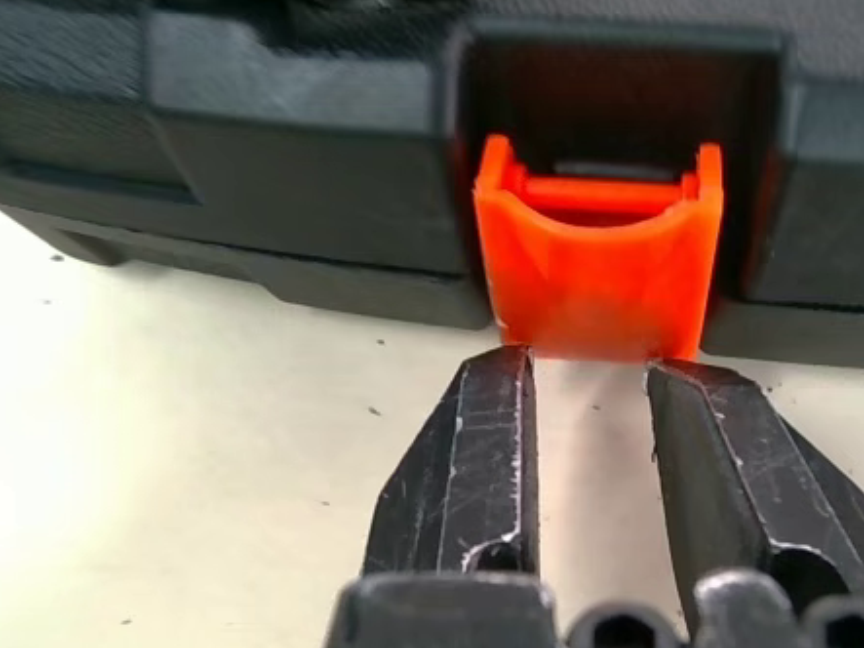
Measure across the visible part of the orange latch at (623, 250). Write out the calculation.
Actual span ≈ 2.6 cm
Edge pixels: (480, 245), (716, 254)
Span in the image = √((716 - 480)² + (254 - 245)²) = 236 px
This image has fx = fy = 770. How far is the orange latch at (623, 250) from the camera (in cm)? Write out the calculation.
Depth = focal length × actual span / span in the image = 770 × 2.6 / 236 = 8.5 cm
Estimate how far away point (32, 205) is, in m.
0.11
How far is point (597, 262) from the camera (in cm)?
8.2
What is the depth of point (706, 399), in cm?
8.2
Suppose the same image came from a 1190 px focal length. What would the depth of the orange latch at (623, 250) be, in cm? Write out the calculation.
Depth = focal length × actual span / span in the image = 1190 × 2.6 / 236 = 13.1 cm
